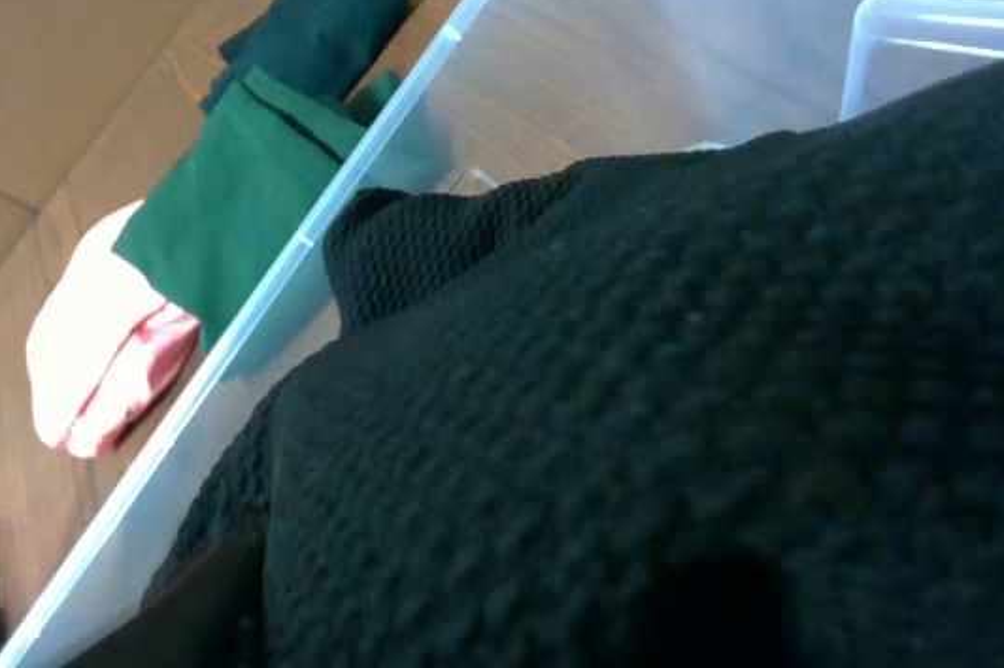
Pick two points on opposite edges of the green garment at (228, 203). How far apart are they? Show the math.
True size ≈ 14.9 cm
Edge pixels: (164, 294), (305, 97)
Size in the image = √((305 − 164)² + (294 − 97)²) = 242 px
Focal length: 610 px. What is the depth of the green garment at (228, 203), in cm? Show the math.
Depth = focal length × true size ÷ size in the image = 610 × 14.9 ÷ 242 = 37.6 cm
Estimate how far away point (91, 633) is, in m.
0.200
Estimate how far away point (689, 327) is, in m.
0.061
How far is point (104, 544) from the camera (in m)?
0.195
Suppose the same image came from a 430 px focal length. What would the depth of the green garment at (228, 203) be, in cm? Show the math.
Depth = focal length × true size ÷ size in the image = 430 × 14.9 ÷ 242 = 26.5 cm
